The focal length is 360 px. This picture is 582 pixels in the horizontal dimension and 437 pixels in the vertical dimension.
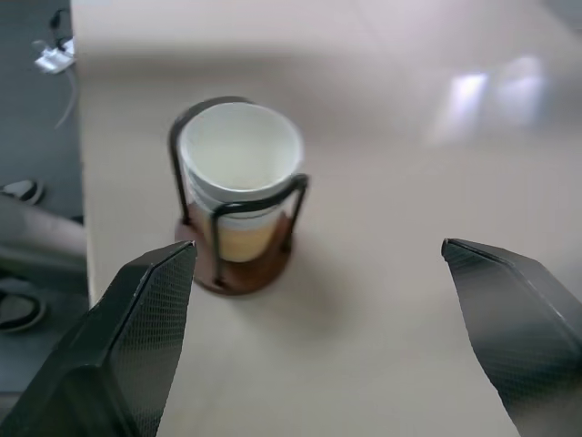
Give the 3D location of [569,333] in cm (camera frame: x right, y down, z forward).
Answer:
(4.8, 1.9, 6.0)

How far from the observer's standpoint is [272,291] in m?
0.32

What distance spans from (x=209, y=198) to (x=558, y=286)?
18.6cm

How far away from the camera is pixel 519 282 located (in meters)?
0.07

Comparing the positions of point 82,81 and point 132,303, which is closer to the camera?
point 132,303

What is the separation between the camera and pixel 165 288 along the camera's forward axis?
79 millimetres

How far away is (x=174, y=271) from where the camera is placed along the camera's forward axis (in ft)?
0.28

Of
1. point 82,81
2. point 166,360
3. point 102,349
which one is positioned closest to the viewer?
point 102,349

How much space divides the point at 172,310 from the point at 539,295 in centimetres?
7.6

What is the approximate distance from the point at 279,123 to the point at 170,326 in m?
0.18

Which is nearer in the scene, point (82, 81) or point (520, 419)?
point (520, 419)

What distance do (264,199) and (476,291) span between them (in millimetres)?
147

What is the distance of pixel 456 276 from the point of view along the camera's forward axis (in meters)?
0.10

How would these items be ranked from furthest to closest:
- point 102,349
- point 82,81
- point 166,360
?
1. point 82,81
2. point 166,360
3. point 102,349

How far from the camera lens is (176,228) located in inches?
13.03

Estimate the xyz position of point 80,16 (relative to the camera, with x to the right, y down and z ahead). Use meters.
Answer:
(-0.274, -0.268, 0.469)

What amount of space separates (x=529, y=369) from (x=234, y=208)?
0.17 m

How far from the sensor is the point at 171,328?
0.08 meters

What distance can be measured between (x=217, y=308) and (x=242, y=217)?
0.378ft

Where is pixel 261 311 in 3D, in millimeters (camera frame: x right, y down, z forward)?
(-23, 80, 311)

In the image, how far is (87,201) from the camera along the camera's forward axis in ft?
1.11

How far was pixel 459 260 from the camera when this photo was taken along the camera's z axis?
9.6cm
